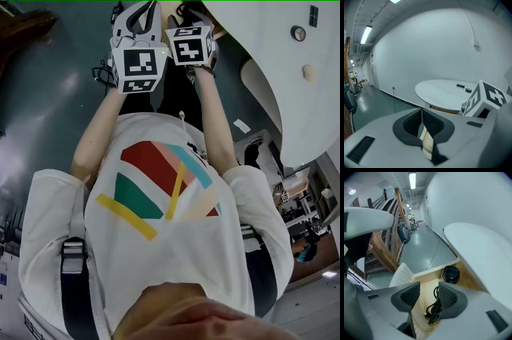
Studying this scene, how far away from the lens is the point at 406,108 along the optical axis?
108.6 cm

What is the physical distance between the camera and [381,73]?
4.332ft

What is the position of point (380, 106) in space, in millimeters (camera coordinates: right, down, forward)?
(-1286, 632, 932)

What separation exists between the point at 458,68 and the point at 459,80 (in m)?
0.175

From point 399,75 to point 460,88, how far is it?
46.06 inches

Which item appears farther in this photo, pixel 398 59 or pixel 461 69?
pixel 398 59

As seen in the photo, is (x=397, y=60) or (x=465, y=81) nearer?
(x=465, y=81)

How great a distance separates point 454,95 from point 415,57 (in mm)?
845

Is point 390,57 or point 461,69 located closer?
point 461,69

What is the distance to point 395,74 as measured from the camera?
1.080 m

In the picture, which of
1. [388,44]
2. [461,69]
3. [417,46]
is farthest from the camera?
[388,44]

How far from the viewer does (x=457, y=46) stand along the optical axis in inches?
22.18

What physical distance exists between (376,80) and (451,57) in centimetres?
298.1

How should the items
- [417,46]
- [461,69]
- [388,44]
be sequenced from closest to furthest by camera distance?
[461,69] → [417,46] → [388,44]

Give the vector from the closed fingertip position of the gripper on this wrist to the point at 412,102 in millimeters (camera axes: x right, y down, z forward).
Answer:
(-355, 405, 1005)

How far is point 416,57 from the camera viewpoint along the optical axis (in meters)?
0.799

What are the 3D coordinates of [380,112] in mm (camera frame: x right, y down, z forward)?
(-1113, 686, 773)

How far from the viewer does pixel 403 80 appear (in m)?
1.024

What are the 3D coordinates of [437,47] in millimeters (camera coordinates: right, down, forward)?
(163, -554, 649)

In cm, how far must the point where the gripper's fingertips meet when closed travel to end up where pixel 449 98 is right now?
18.0

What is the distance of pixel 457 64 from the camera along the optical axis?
63.4 cm

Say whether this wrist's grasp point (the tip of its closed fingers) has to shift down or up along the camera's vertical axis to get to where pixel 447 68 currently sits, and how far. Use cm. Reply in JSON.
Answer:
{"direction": "up", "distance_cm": 27.4}

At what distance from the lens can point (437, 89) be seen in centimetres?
35.9

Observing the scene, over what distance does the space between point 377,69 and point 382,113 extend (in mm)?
1778

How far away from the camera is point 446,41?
0.588 m

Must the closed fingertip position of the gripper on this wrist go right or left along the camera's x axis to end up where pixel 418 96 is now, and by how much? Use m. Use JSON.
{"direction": "left", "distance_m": 0.046}

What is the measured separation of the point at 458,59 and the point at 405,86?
113.2 centimetres
